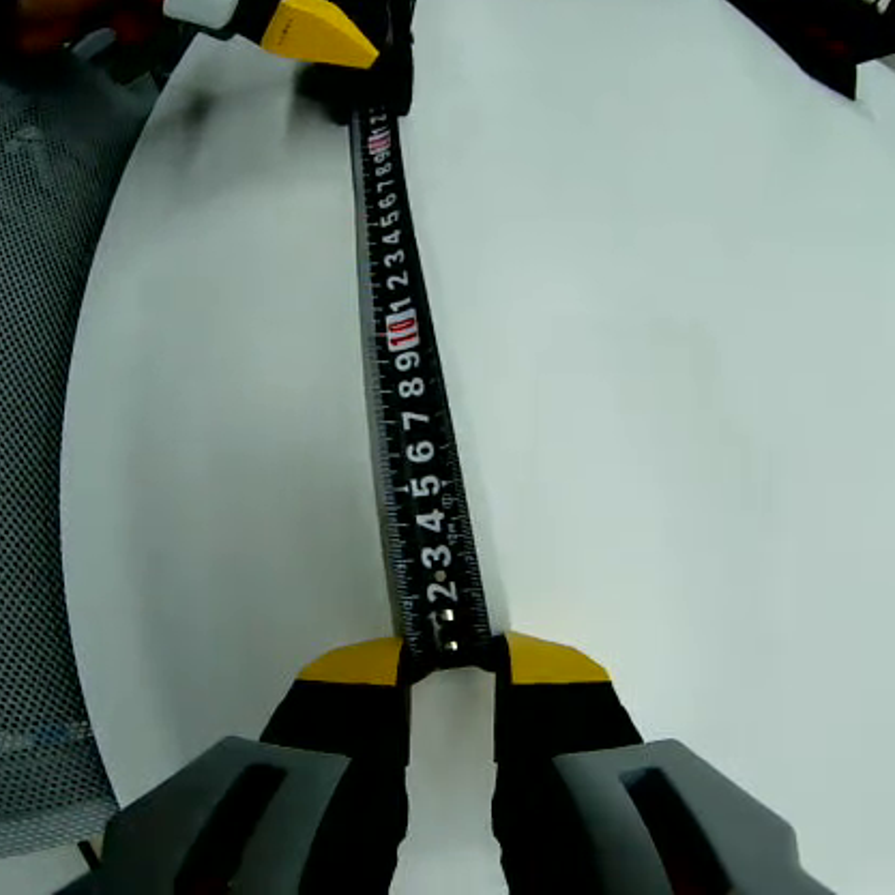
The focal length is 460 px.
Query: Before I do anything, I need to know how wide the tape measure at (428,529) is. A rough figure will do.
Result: Roughly 0.02 m.
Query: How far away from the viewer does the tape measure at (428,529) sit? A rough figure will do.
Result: Roughly 0.11 m.
